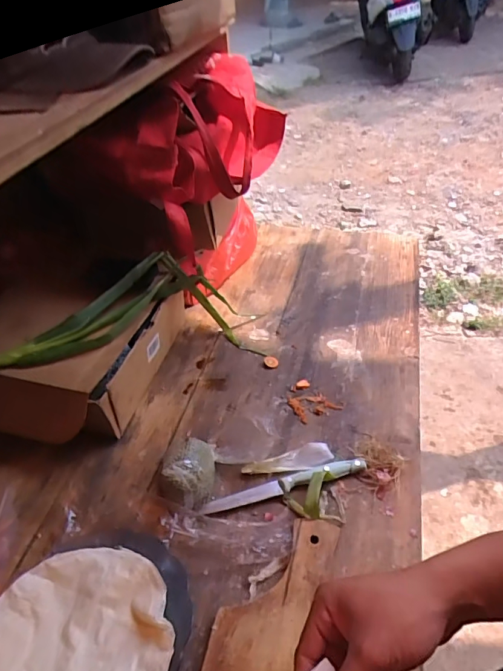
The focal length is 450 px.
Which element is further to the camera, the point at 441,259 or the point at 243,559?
the point at 441,259

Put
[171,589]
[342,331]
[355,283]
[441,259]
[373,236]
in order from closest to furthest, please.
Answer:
[171,589] < [342,331] < [355,283] < [373,236] < [441,259]

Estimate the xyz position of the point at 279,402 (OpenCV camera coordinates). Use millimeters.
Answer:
(41, 99, 662)

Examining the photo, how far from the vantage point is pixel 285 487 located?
55.5 centimetres

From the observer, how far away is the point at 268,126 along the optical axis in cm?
75.6

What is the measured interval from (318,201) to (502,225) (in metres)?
0.996

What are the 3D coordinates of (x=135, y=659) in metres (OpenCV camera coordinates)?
(-0.110, 0.309, 0.428)

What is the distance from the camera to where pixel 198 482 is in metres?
0.524

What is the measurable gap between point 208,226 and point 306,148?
2277 mm

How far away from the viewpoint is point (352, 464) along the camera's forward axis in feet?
1.861

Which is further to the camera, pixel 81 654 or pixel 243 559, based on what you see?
pixel 243 559

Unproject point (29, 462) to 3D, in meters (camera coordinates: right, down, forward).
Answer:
(-0.296, 0.169, 0.599)

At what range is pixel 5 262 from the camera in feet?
2.259

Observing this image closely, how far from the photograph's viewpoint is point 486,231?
2.393 metres

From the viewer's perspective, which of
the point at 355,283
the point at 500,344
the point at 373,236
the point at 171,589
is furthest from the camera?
the point at 500,344

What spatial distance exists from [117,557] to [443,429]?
131.8cm

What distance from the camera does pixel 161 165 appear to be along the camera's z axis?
599mm

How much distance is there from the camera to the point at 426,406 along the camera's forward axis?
1597 mm

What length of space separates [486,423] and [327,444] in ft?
3.786

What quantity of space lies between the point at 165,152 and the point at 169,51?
0.121 metres

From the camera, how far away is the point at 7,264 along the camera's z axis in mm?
690

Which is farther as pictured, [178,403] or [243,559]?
[178,403]

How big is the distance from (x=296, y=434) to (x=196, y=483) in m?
0.164
